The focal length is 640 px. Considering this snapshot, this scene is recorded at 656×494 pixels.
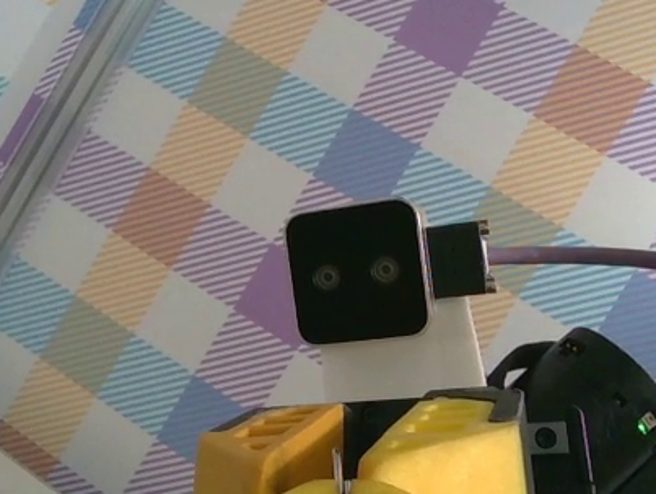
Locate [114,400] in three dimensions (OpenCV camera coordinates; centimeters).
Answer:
(-25.1, 18.0, 74.7)

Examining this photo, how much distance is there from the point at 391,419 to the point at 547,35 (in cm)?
63.2

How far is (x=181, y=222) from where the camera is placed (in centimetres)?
75.3

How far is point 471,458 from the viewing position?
0.106 m

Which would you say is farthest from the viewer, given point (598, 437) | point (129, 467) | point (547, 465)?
point (129, 467)

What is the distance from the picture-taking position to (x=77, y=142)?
779 mm

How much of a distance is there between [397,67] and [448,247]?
57.1 cm

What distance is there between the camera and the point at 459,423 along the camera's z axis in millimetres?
131

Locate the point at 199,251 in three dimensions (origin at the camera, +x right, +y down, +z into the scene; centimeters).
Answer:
(-14.9, 0.6, 74.6)

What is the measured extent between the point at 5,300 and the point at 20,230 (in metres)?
0.088

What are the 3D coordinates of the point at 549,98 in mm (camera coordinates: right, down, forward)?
(238, -159, 690)

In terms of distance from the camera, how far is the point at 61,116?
759mm

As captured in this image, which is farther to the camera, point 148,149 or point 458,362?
point 148,149

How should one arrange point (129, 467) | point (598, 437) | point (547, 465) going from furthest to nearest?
1. point (129, 467)
2. point (598, 437)
3. point (547, 465)

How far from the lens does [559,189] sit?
2.232 feet

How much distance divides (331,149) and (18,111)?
0.355 m

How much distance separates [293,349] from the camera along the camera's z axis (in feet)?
2.352

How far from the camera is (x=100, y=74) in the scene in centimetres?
76.5

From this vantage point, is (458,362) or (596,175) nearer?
(458,362)

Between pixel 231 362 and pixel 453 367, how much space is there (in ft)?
1.860

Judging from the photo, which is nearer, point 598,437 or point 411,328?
point 411,328

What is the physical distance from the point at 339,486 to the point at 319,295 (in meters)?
0.112

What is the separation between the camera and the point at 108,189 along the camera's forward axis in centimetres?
77.1
